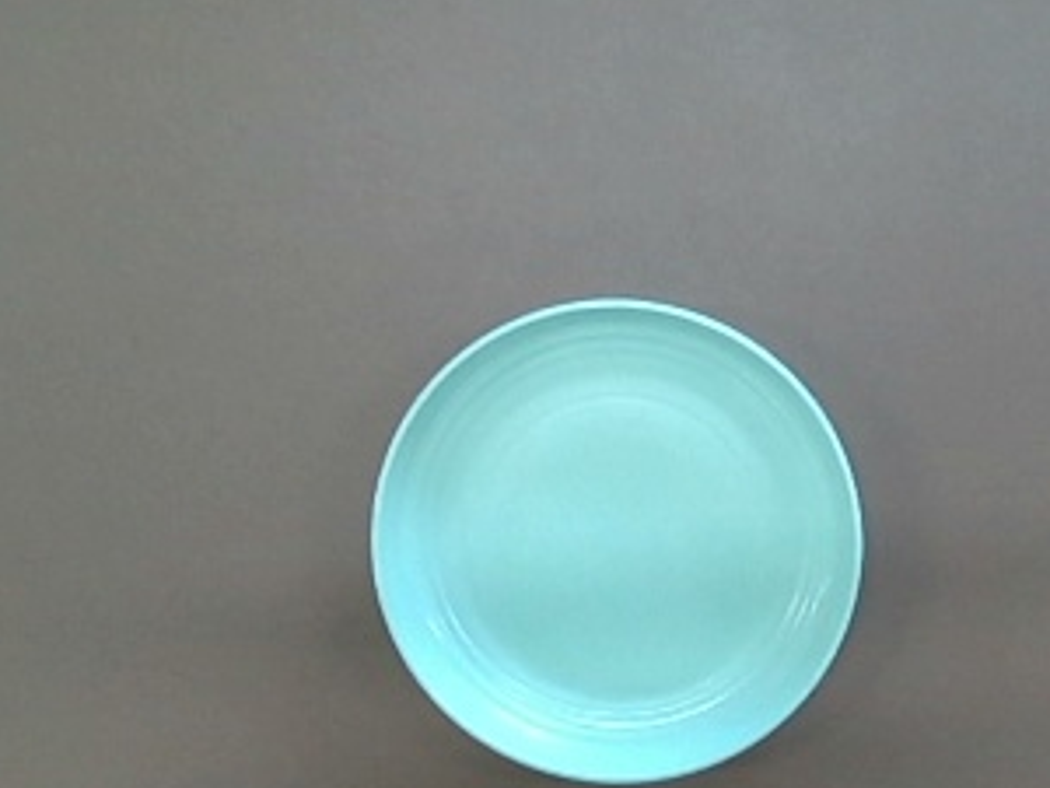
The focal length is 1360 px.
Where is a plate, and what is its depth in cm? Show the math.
Location: (614, 541)
Edge pixels: (445, 370), (789, 714)
Span in the image = √((789 − 445)² + (714 − 370)²) = 486 px
Physical span ≈ 19.7 cm
Distance = focal length × physical span / span in the image = 1360 × 19.7 / 486 = 55.1 cm
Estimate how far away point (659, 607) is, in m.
0.572
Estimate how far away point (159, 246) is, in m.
0.555
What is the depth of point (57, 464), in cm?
57.3
